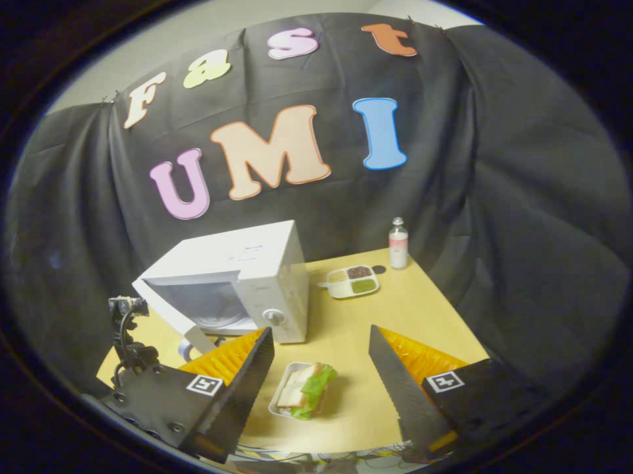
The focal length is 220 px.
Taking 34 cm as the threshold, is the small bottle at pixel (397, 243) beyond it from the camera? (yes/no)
yes
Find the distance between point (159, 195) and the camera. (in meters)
0.694
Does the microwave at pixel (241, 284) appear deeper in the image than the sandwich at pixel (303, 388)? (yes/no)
yes
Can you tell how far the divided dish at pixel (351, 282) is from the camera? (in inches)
25.4
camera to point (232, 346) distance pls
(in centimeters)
10.7
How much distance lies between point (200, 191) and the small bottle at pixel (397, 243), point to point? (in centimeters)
73.1
